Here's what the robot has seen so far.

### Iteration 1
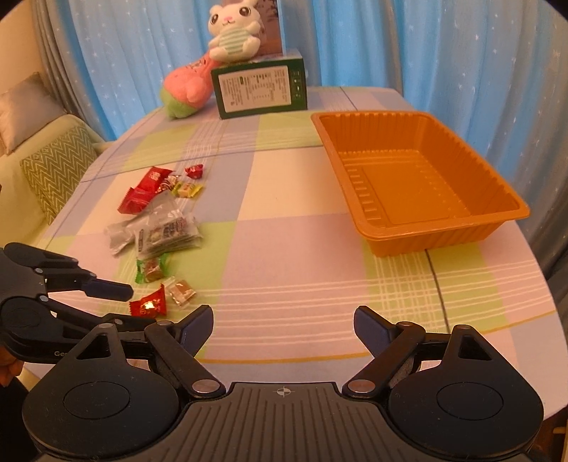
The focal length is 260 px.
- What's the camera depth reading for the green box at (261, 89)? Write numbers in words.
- five hundred five millimetres

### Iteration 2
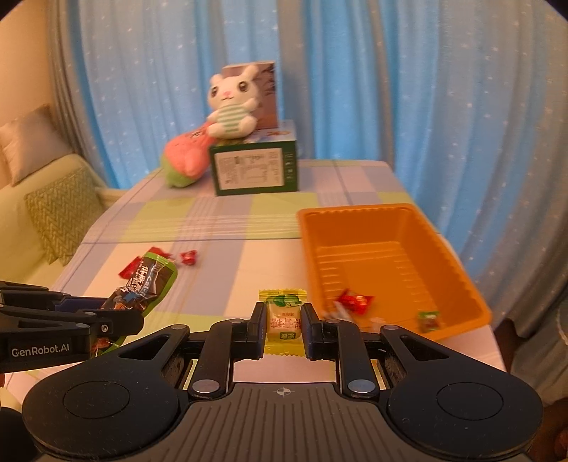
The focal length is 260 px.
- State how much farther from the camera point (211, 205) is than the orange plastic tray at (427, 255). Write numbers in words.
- two hundred twenty-six millimetres
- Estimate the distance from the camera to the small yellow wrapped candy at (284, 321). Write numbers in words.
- one hundred thirty-four millimetres
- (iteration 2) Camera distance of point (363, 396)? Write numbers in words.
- fifty-four millimetres

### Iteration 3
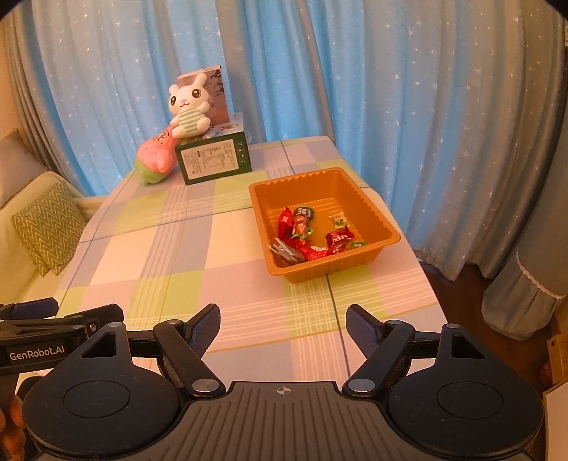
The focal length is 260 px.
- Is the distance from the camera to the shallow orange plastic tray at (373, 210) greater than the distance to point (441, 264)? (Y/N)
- N
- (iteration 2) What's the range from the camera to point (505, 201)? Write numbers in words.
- seven hundred twenty-two millimetres
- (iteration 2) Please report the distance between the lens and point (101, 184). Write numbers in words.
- one thousand two hundred sixty-seven millimetres
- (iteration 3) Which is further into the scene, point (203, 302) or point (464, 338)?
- point (203, 302)
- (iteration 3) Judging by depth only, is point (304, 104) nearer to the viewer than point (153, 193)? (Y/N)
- N
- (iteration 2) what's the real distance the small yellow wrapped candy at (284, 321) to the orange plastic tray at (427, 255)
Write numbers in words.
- three hundred twenty-four millimetres
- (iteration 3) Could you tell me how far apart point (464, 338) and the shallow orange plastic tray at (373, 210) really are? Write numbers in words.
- four hundred four millimetres
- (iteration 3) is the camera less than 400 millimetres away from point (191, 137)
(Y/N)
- N
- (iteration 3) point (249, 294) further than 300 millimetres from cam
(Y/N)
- Y
